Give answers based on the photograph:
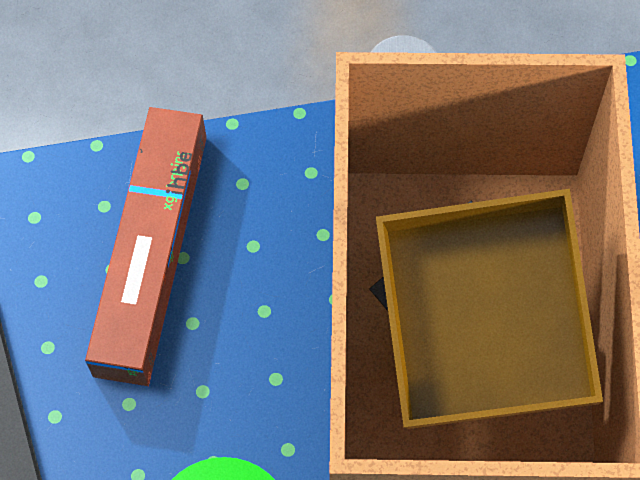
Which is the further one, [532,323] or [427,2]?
[427,2]

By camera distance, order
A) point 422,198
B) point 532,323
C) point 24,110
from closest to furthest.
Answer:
point 532,323 → point 422,198 → point 24,110

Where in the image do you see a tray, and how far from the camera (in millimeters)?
(488, 310), 962 millimeters

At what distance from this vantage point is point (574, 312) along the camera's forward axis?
0.955 meters

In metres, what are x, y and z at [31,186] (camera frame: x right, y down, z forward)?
(-0.231, -0.043, 1.156)

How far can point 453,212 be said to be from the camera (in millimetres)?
937

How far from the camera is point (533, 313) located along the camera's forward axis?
958 mm

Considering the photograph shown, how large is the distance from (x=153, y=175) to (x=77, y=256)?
0.089m

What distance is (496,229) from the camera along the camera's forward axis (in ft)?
3.182

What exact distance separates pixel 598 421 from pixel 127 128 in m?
1.156

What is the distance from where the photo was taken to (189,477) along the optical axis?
3.448ft

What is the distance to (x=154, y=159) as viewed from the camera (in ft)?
3.675

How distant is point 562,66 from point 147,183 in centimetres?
33.0

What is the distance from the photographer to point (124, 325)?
1.063 metres

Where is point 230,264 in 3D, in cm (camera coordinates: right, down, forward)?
(-7.0, 1.9, 112.5)

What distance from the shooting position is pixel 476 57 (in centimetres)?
100.2

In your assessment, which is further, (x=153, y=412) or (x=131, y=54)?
(x=131, y=54)

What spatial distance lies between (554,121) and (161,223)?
0.305 m
